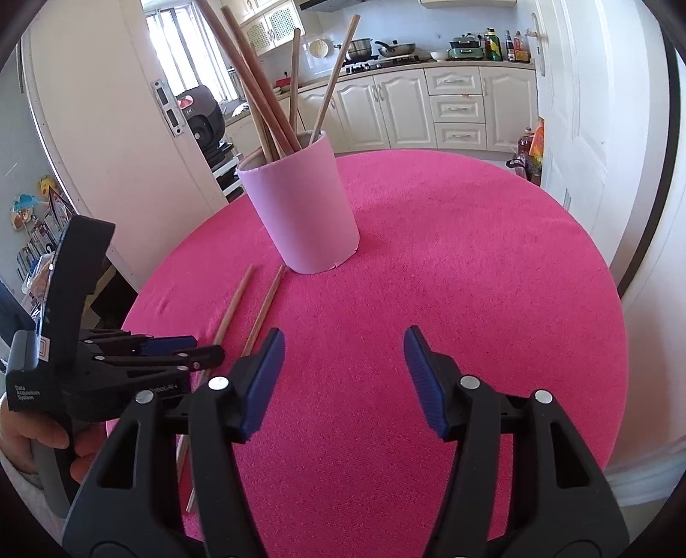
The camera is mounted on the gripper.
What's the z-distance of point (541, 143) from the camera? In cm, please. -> 107.8 centimeters.
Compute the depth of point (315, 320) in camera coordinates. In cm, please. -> 20.0 centimeters.
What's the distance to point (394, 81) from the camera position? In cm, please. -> 161.1 centimeters.
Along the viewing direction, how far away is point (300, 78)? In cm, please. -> 235.3 centimeters.
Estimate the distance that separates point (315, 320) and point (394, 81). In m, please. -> 2.035 meters.
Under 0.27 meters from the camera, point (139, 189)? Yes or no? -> No.
